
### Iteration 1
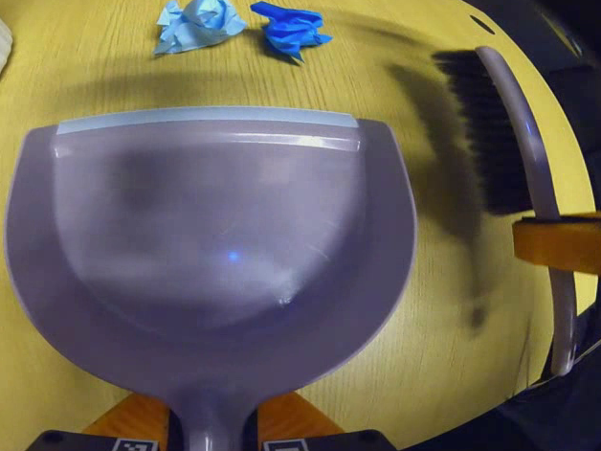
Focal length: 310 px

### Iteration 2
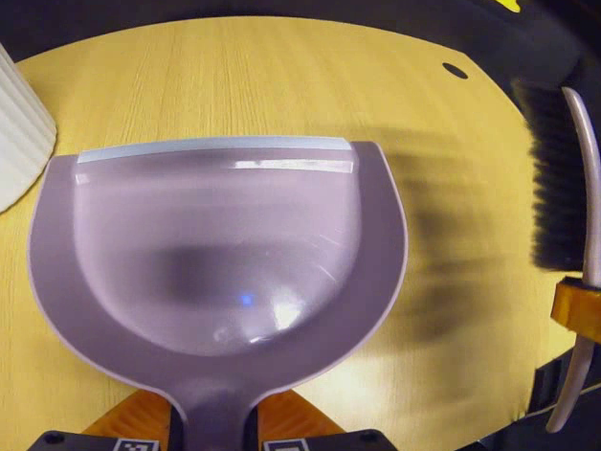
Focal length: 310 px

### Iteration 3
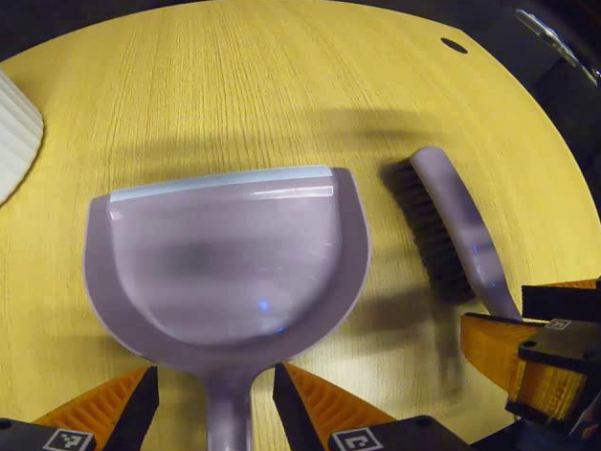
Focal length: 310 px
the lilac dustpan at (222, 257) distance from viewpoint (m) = 0.16
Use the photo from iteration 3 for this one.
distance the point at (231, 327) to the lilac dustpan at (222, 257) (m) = 0.04
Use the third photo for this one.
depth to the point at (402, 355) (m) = 0.17
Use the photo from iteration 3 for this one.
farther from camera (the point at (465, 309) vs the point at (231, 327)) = point at (465, 309)
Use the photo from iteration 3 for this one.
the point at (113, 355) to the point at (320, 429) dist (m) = 0.14
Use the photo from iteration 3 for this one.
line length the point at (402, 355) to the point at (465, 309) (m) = 0.06
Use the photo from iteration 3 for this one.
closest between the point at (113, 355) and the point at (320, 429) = point at (320, 429)
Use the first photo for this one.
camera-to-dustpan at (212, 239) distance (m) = 0.14
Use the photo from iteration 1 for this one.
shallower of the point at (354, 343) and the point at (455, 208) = point at (354, 343)
